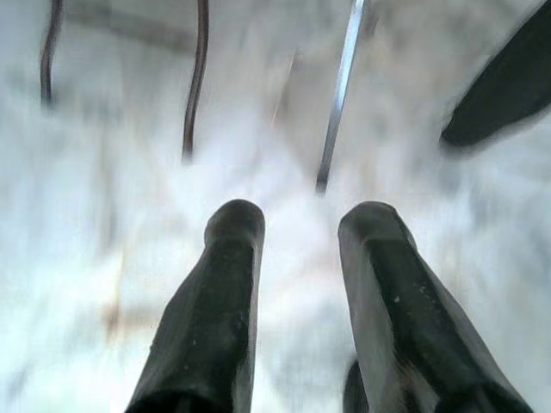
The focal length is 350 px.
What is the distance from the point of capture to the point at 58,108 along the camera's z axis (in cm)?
83.6

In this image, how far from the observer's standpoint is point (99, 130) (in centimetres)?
81.1

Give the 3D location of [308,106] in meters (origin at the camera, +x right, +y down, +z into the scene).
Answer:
(0.078, -0.239, 0.805)

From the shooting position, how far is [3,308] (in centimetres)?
68.2

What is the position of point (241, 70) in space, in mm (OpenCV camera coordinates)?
(-82, -336, 838)

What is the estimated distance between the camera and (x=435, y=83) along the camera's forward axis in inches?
32.42

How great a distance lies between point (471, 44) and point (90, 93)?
952 mm

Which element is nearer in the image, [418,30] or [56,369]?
[56,369]

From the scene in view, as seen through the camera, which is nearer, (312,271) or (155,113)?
(312,271)

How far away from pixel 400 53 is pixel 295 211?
494 millimetres

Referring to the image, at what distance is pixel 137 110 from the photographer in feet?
2.681

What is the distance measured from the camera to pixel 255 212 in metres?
0.097

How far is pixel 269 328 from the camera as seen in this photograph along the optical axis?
644 mm

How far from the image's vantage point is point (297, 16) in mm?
879

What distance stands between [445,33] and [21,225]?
1107 millimetres

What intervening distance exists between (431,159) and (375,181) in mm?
152

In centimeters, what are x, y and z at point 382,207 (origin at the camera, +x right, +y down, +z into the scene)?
(3.0, 0.0, 9.5)

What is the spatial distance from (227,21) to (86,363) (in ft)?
2.780

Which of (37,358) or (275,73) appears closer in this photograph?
(37,358)

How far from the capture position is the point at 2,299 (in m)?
0.688

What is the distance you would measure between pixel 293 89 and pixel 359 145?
20.9 cm
